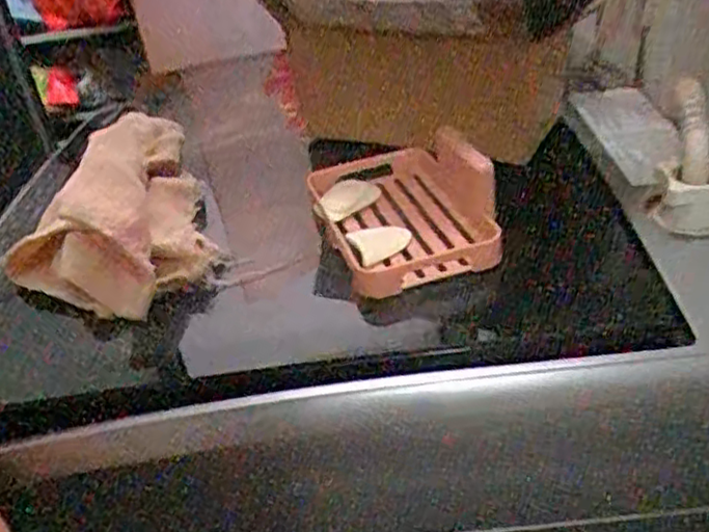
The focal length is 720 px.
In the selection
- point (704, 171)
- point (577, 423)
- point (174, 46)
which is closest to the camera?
point (577, 423)

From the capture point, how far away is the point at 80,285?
0.412m

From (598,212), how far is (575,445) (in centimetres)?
14.8

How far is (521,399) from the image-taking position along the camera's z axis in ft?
1.128

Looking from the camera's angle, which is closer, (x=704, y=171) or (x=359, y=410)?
(x=359, y=410)

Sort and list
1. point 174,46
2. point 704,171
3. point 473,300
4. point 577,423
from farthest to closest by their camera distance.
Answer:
point 174,46 > point 704,171 > point 473,300 > point 577,423

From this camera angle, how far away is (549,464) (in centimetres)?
35.2

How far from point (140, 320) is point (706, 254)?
0.325 meters

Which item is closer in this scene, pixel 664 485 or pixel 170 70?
pixel 664 485

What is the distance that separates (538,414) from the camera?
1.132 feet

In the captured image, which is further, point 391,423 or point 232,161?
point 232,161

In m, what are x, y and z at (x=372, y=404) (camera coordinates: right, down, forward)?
(0.009, 0.067, 0.349)

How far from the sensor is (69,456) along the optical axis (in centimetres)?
36.0

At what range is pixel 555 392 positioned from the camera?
341 millimetres

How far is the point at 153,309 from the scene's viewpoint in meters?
0.388

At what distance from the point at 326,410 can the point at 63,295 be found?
0.179 metres

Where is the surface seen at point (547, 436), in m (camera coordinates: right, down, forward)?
(0.093, 0.082, 0.347)

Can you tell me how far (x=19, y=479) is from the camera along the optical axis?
0.362 meters

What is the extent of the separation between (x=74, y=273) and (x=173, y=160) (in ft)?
0.373

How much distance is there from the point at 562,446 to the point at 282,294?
0.582 feet

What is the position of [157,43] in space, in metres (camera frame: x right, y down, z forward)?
(-0.200, -0.226, 0.729)

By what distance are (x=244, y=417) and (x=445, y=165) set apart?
19.5cm

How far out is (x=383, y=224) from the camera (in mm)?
433
